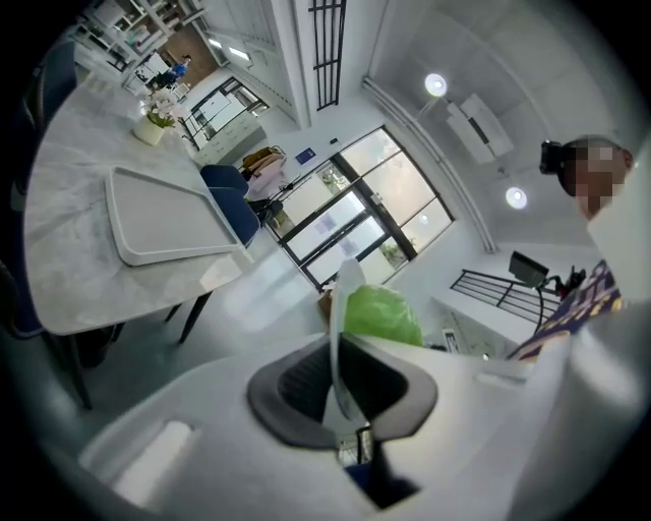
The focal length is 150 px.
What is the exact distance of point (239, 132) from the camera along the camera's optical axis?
2.887m

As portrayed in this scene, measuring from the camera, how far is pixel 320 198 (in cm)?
395.8

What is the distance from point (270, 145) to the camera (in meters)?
3.374

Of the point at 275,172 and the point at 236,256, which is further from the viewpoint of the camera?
the point at 275,172

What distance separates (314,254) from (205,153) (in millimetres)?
4062

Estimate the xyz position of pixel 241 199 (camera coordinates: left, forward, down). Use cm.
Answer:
(46.7, 69.7, -30.3)

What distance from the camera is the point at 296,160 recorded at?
3.496 metres

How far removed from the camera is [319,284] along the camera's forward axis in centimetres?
420.1

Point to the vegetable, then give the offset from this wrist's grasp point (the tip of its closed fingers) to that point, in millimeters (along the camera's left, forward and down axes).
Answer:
[382,315], offset (-32, 4, -8)

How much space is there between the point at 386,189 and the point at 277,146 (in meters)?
3.099

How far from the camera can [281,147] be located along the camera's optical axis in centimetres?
341.0

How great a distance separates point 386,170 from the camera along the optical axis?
390.2 centimetres

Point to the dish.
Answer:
(344,305)

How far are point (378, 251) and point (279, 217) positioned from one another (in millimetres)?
2886

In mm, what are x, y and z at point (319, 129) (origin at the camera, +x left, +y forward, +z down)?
(334, 3437, -3502)

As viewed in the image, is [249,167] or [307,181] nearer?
[249,167]

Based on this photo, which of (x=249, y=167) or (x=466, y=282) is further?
(x=466, y=282)

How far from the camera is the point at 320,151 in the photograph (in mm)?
3532

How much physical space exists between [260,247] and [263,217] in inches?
28.84
